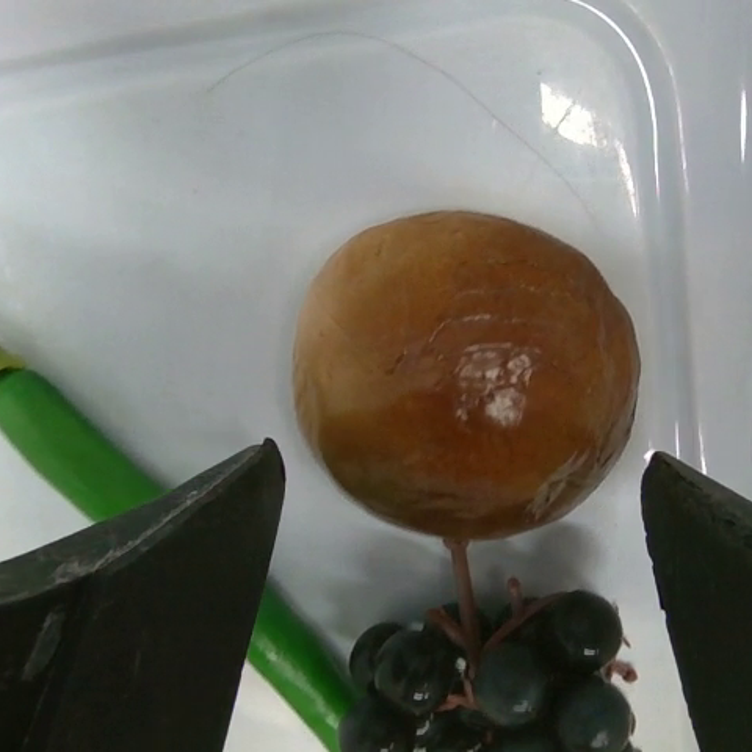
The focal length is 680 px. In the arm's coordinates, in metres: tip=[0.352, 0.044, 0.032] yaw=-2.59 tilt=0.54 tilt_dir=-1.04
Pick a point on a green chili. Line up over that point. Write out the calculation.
Green chili: at (75, 458)
Spot straight below the gripper: (458, 467)
Offset right in the picture ≈ -0.087 m
Offset up in the picture ≈ 0.000 m
Picture right, in the arm's axes = (cos(yaw), sin(yaw)) = (cos(-2.59), sin(-2.59)) = (-0.852, -0.524)
Picture up, in the arm's axes = (-sin(yaw), cos(yaw)) = (0.524, -0.852)
Move = offset right · picture right + offset up · picture up = -0.087 · (-0.852, -0.524) + 0.000 · (0.524, -0.852) = (0.074, 0.046) m
New position = tip + move = (0.352, 0.044) + (0.074, 0.046) = (0.426, 0.090) m
Length of the move = √(0.074² + 0.046²) = 0.087 m
Already lined up (within 0.02 m)? 0.087 ≥ 0.02, so no
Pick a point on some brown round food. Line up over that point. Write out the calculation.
Brown round food: at (467, 359)
Spot straight below the gripper: (458, 467)
Offset right in the picture ≈ 0.002 m
Offset up in the picture ≈ 0.029 m
Picture right, in the arm's axes = (cos(yaw), sin(yaw)) = (cos(-2.59), sin(-2.59)) = (-0.852, -0.524)
Picture up, in the arm's axes = (-sin(yaw), cos(yaw)) = (0.524, -0.852)
Move = offset right · picture right + offset up · picture up = 0.002 · (-0.852, -0.524) + 0.029 · (0.524, -0.852) = (0.013, -0.026) m
New position = tip + move = (0.352, 0.044) + (0.013, -0.026) = (0.365, 0.018) m
Length of the move = √(0.013² + (-0.026)²) = 0.029 m
Already lined up (within 0.02 m)? 0.029 ≥ 0.02, so no
